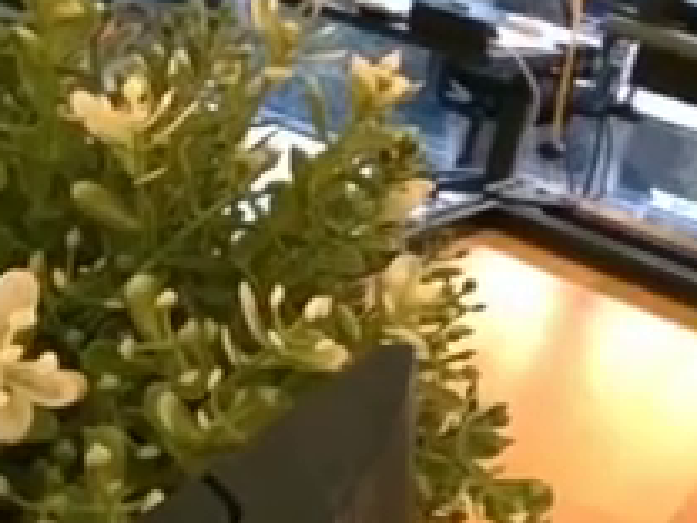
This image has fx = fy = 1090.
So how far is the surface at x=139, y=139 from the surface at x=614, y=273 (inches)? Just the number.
27
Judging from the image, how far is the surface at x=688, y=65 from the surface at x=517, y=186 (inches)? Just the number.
14
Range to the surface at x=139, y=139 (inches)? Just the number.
7
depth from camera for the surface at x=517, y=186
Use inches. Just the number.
36
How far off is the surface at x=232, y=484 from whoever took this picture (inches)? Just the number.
3
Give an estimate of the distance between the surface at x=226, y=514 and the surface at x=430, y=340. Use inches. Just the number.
5
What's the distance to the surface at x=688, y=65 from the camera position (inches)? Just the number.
44
